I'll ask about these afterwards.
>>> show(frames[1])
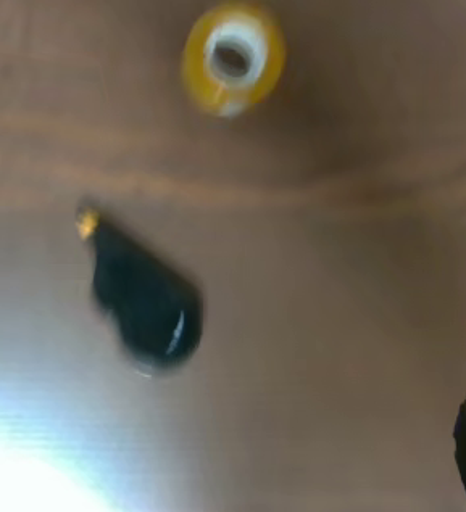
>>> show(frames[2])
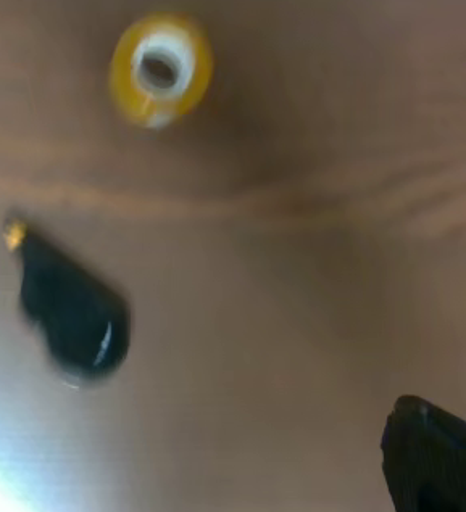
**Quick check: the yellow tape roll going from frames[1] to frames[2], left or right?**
left

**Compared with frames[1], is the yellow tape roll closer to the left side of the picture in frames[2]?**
yes

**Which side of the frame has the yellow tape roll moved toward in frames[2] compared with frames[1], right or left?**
left

